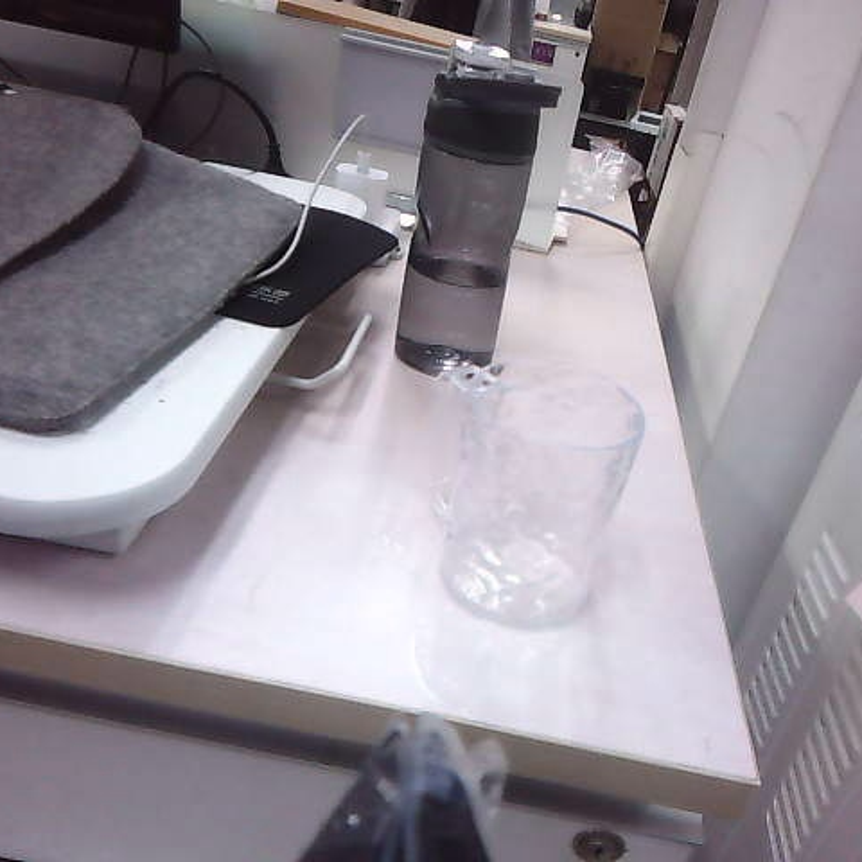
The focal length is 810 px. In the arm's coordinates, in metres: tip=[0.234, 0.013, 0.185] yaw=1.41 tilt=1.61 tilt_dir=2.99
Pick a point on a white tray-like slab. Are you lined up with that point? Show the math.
White tray-like slab: pixel (96, 467)
Spot straight below the gripper: below the picture
Offset right in the picture ≈ -0.138 m
Offset up in the picture ≈ 0.211 m
Picture right, in the arm's axes = (cos(yaw), sin(yaw)) = (cos(1.41), sin(1.41)) = (0.160, 0.987)
Picture up, in the arm's axes = (-sin(yaw), cos(yaw)) = (-0.987, 0.160)
Move = offset right × picture right + offset up × picture up = -0.138 × (0.160, 0.987) + 0.211 × (-0.987, 0.160) = (-0.230, -0.102) m
Goal = tip + move = (0.234, 0.013) + (-0.230, -0.102) = (0.004, -0.089) m
Distance to move = √((-0.230)² + (-0.102)²) = 0.252 m
Lined up (within 0.02 m)? 0.252 ≥ 0.02, so no
